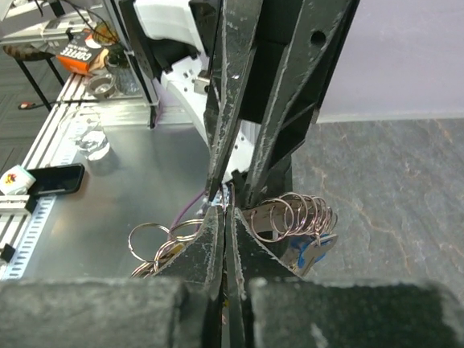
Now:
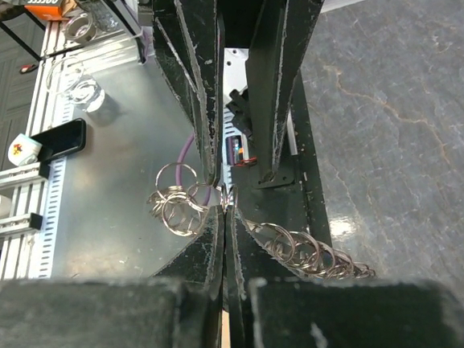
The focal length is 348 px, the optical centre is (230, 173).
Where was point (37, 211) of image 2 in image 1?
[11, 243]
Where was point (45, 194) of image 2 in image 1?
[24, 228]
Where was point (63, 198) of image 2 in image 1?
[42, 236]
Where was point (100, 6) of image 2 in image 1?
[126, 72]
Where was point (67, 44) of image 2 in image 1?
[84, 96]
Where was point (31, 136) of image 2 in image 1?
[27, 169]
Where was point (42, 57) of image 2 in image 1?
[56, 101]
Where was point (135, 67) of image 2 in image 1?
[143, 130]
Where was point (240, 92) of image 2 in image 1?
[241, 173]
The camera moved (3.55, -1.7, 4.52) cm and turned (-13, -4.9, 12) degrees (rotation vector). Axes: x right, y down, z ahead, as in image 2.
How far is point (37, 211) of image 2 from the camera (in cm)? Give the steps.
Same point in image 1: (11, 243)
Lens distortion: small
Without the rotation = (11, 243) rotated by (13, 4.9, -12) degrees = (66, 200)
Shift in x = 66 − 37 = 29 px
Pixels from centre = 66 − 230 = -164 px
Depth = (focal length × move right − pixels from centre × move ahead) ÷ shift = (348 × 3.55 − (-164) × 4.52) ÷ 29 = (1235.4 − (-741.28)) ÷ 29 = 1976.68 ÷ 29 = 68.2 cm
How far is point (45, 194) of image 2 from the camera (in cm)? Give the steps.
Same point in image 1: (24, 228)
Lens distortion: small
Without the rotation = (24, 228) rotated by (13, 4.9, -12) degrees = (73, 184)
Shift in x = 73 − 45 = 28 px
Pixels from centre = 73 − 230 = -157 px
Depth = (focal length × move right − pixels from centre × move ahead) ÷ shift = (348 × 3.55 − (-157) × 4.52) ÷ 28 = (1235.4 − (-709.64)) ÷ 28 = 1945.04 ÷ 28 = 69.5 cm
